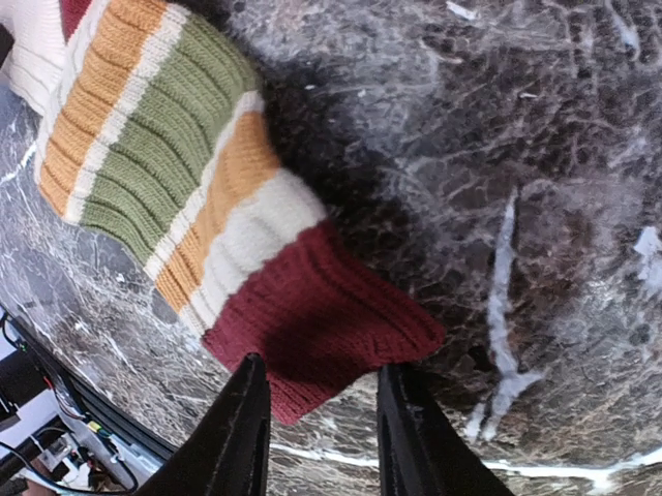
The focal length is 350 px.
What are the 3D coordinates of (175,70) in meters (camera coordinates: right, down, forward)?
(-0.034, -0.042, 0.072)

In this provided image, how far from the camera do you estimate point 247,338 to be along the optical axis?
9.2 cm

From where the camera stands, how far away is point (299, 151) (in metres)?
0.077

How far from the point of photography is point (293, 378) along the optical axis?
94 millimetres

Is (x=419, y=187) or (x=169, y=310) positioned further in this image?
(x=169, y=310)

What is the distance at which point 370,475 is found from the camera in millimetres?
116

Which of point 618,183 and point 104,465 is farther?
point 104,465

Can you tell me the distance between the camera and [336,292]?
7.8cm

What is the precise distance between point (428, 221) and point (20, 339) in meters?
0.489

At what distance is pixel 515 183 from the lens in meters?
0.059

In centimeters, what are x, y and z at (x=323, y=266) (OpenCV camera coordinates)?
(0.1, 0.4, 7.6)

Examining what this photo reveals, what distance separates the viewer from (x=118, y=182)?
90 millimetres

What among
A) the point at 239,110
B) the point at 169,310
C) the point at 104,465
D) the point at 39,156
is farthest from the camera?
the point at 104,465

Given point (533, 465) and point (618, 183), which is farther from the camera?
point (533, 465)

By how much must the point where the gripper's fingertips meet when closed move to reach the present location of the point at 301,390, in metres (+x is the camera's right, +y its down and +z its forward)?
(-0.007, 0.010, 0.014)

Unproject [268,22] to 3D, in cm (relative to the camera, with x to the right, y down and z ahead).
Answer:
(-1.2, -5.1, 6.7)

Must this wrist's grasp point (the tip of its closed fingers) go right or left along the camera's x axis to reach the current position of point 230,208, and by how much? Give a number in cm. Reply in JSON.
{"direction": "left", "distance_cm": 2.2}

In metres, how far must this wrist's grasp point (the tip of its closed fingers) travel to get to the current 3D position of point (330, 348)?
0.008

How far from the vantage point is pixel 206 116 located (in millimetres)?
75

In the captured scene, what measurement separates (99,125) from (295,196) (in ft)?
0.206

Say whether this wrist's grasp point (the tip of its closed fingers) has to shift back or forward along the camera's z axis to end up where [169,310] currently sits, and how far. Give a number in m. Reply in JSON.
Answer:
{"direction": "forward", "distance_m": 0.048}

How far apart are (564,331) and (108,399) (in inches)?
12.13

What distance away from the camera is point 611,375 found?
62 millimetres

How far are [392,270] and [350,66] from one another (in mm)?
45

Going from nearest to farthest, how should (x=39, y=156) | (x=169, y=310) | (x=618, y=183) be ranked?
(x=618, y=183), (x=39, y=156), (x=169, y=310)

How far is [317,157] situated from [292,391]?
65mm

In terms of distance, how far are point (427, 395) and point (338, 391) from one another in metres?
0.037
